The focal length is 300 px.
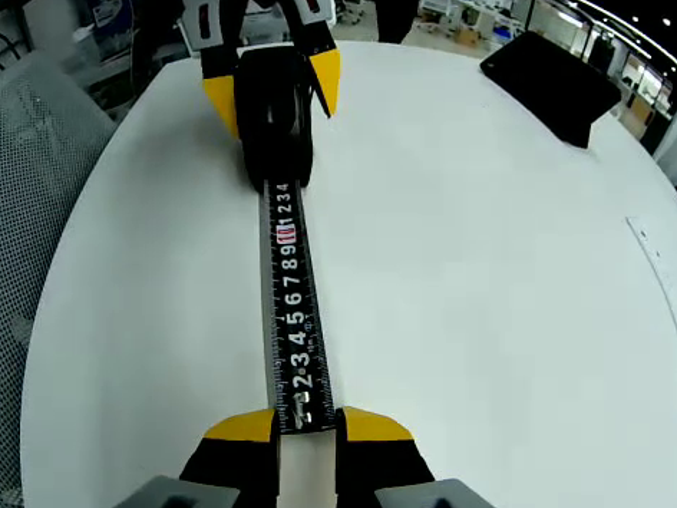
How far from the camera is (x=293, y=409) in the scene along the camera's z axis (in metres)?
0.11

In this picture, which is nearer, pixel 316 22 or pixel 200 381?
pixel 200 381

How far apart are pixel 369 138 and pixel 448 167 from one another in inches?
2.74

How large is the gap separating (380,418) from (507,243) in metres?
0.16

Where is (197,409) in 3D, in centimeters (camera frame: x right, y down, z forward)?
(-6.6, 7.5, 12.0)

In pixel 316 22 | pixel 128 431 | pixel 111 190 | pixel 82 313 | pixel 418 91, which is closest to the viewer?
pixel 128 431

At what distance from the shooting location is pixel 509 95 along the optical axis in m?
0.36

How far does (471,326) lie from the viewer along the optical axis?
156mm

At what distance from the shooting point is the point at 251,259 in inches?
6.69

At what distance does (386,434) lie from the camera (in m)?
0.08

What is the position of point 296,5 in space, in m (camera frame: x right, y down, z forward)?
(-0.023, -0.166, 0.151)

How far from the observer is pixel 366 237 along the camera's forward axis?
0.18 m

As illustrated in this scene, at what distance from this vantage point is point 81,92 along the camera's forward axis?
223 millimetres

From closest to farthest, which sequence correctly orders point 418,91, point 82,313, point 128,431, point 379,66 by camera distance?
point 128,431 → point 82,313 → point 418,91 → point 379,66

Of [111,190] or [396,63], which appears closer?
[111,190]

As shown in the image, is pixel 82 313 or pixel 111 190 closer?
pixel 82 313

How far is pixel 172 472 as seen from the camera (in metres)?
0.10

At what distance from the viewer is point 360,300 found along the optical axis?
16.1 centimetres

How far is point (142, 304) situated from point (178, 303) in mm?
24

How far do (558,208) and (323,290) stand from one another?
22.5 centimetres

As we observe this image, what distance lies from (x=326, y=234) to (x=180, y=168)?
136mm

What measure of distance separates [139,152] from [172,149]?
0.04 metres

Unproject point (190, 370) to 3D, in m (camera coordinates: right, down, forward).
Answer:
(-0.073, 0.058, 0.130)
